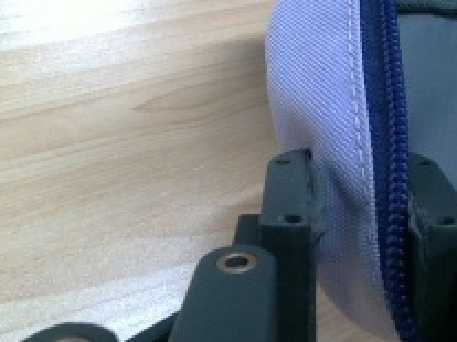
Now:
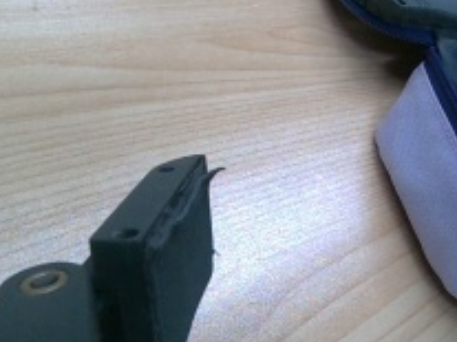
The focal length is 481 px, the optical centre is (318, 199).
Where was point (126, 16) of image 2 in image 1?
[39, 223]
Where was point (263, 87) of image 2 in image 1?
hidden
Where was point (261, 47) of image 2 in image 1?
[202, 227]
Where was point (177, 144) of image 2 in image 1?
out of view
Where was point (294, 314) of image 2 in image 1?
out of view
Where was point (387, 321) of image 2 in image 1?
out of view
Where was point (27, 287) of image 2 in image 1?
on the gripper
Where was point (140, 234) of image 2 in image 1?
on the gripper
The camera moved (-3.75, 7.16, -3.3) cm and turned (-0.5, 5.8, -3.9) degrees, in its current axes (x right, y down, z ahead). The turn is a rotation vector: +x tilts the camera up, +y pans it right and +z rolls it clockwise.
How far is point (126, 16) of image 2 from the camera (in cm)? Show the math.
Match in image 1: (39, 223)
Lens distortion: small
Corrected for the turn = (39, 223) rotated by (0.5, -5.8, 3.9) degrees = (-31, 198)
Shift in y = 198 - 16 = 182 px
Pixels from centre = 198 - 199 = -1 px
Depth = (focal length × move down - pixels from centre × move ahead) / shift = (481 × 7.16 - (-1) × (-3.3)) / 182 = (3443.96 - 3.3) / 182 = 3440.66 / 182 = 18.9 cm
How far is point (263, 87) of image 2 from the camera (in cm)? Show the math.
Match in image 1: hidden, so can't triangulate
Depth ≈ 19.8 cm
